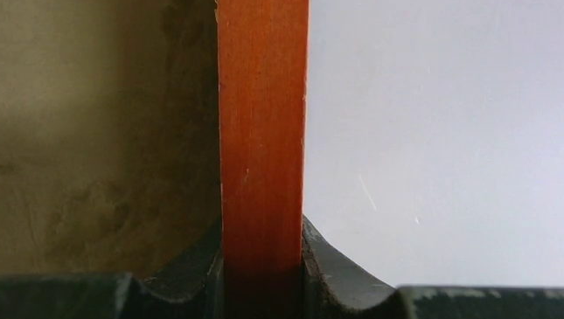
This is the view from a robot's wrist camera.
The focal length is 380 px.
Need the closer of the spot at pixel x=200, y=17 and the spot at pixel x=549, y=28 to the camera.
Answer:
the spot at pixel x=200, y=17
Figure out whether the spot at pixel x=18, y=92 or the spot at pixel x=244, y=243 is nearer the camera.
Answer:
the spot at pixel x=244, y=243
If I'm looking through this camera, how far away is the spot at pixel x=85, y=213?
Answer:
0.158 metres
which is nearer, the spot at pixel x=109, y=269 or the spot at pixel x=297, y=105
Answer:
the spot at pixel x=297, y=105
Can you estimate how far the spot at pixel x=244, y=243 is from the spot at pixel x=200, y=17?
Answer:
0.182 metres
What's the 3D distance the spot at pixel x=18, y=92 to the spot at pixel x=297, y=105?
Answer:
0.100 metres
